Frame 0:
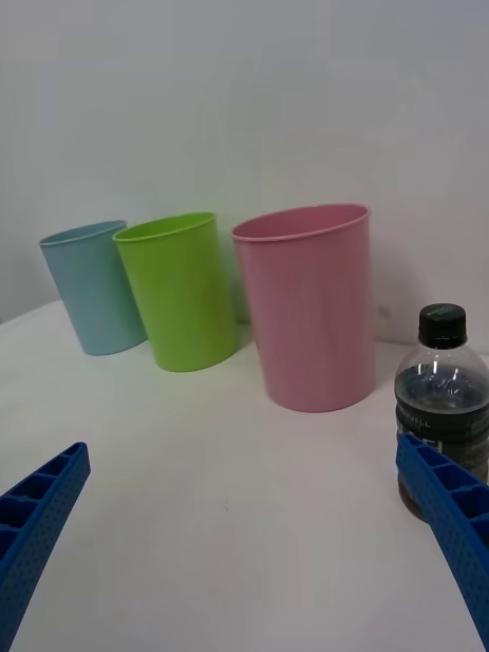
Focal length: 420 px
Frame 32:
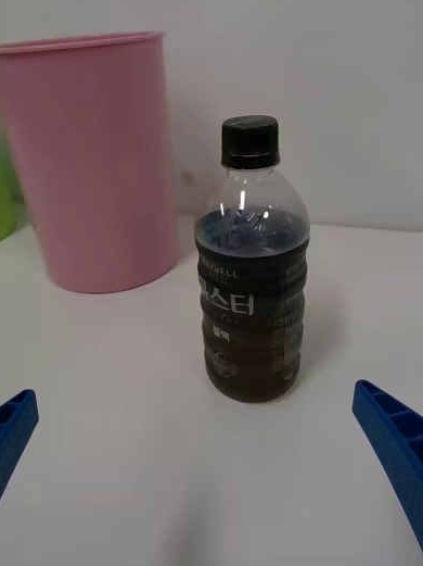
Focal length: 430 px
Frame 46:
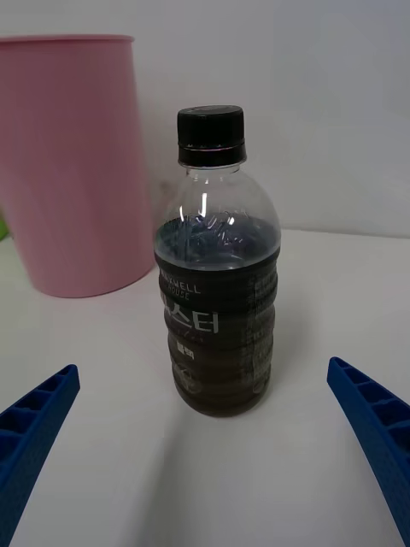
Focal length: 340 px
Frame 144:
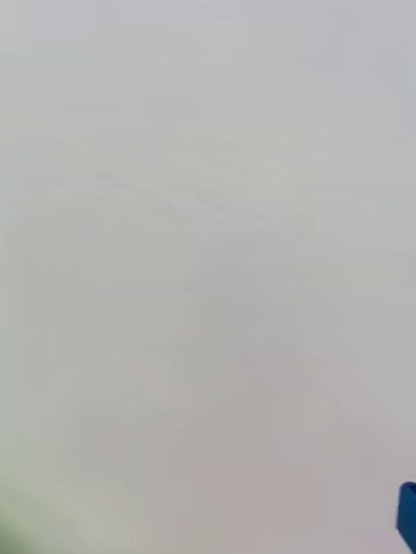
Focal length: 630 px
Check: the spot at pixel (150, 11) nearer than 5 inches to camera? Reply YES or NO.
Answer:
NO
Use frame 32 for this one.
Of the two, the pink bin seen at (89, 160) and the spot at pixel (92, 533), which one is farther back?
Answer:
pink bin seen at (89, 160)
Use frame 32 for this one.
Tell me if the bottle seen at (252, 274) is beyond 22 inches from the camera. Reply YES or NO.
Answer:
NO
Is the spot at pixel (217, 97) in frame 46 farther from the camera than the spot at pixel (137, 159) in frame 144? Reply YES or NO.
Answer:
YES
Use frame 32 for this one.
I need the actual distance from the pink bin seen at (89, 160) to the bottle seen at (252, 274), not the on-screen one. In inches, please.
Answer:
7.5
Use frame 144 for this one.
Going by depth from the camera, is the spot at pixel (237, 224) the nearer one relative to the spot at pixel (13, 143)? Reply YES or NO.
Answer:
YES
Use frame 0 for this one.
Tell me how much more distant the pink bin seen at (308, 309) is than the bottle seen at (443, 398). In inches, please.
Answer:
6.2
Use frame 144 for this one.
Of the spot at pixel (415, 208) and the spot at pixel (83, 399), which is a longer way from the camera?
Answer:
spot at pixel (83, 399)
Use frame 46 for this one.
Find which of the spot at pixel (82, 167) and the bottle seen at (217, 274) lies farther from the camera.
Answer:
spot at pixel (82, 167)
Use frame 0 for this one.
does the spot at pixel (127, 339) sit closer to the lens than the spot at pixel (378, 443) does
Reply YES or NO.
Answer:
NO
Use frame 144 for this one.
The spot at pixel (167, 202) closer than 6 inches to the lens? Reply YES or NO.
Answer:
NO
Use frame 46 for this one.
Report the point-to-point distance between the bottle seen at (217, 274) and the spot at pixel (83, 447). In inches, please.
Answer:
5.7
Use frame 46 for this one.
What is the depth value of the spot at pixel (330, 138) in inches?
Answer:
15.3
